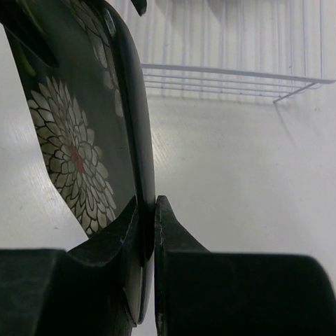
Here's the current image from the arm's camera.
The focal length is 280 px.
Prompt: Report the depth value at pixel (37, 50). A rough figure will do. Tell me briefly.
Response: About 6 inches.

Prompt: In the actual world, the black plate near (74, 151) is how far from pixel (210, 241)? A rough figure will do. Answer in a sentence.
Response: I get 10 inches.

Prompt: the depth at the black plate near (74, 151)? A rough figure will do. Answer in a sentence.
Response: I'd say 9 inches.

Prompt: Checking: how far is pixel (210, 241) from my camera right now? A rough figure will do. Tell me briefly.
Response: Estimated at 16 inches.

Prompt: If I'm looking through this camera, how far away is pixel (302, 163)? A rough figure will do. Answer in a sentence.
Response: Pixel (302, 163) sits about 17 inches away.

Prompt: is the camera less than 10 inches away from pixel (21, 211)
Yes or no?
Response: No.

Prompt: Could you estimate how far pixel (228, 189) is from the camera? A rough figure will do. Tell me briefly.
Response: About 16 inches.

